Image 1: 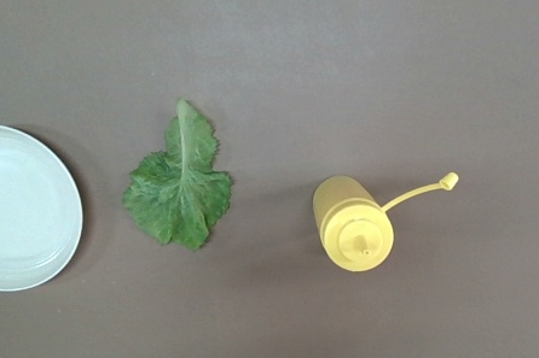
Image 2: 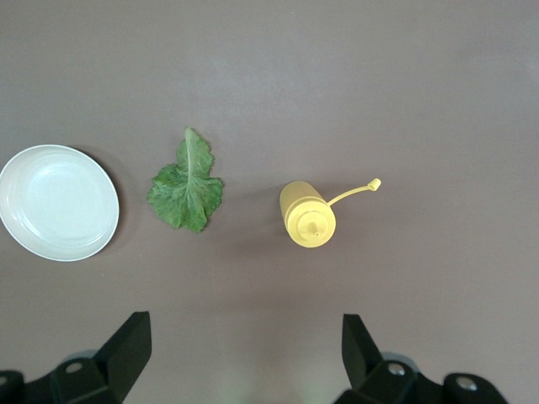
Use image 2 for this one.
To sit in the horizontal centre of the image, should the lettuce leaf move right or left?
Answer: Right
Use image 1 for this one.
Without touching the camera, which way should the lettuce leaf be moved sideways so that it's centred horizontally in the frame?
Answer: Right
